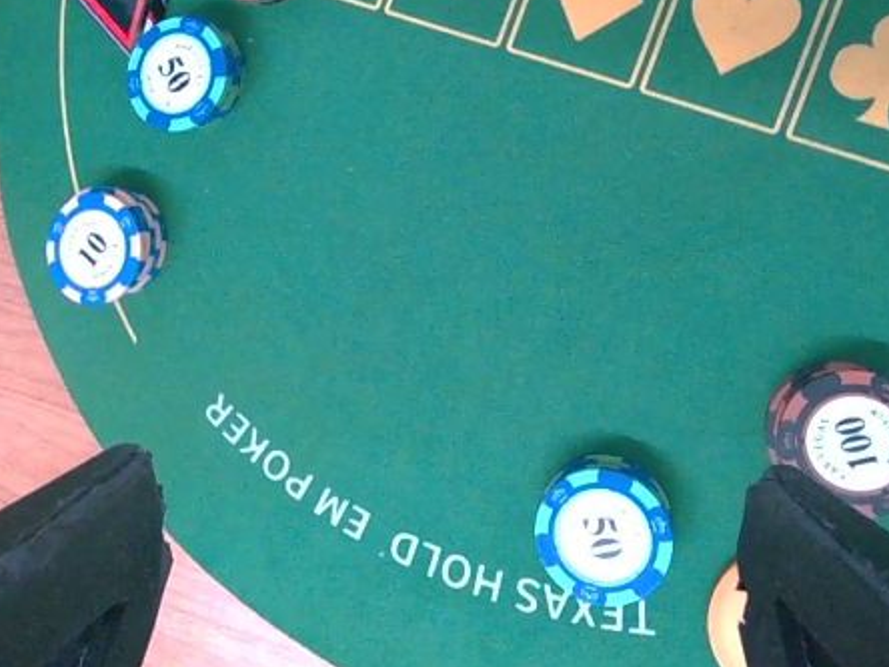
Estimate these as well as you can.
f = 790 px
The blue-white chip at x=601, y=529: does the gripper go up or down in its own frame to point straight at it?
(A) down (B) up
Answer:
A
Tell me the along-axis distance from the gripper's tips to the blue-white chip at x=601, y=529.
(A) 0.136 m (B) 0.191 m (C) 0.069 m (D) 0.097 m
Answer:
D
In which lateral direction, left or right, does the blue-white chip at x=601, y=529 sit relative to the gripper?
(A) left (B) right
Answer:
B
